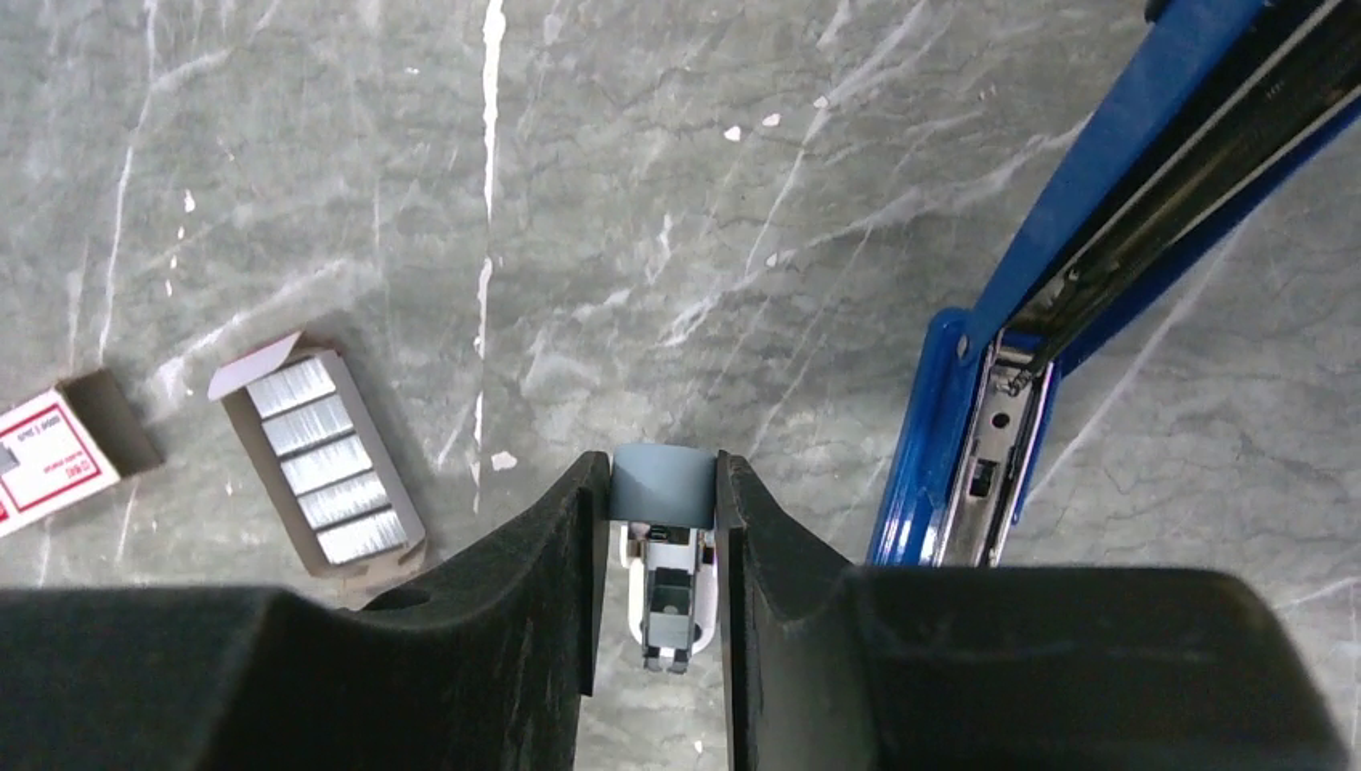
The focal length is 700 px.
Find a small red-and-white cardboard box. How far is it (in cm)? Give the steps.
Pixel: (73, 437)
Opposite edges: (34, 397), (81, 498)
Size in the image = sqrt((81 - 34)^2 + (498 - 397)^2) = 111 px
Physical size ≈ 3.6 cm
Depth = focal length * physical size / size in the image = 700 * 3.6 / 111 = 22.7 cm
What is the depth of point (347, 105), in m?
0.20
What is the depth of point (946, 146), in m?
0.18
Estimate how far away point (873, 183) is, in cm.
18.5
